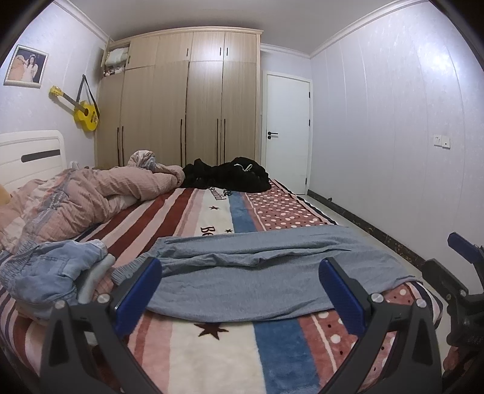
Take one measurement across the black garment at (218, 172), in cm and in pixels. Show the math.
Actual span ≈ 60.4 cm
Edges: (183, 170), (268, 176)
Span in pixels = √((268 − 183)² + (176 − 170)²) = 85 px
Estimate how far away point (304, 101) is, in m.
2.61
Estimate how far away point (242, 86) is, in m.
1.91
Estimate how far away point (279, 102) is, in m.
2.57
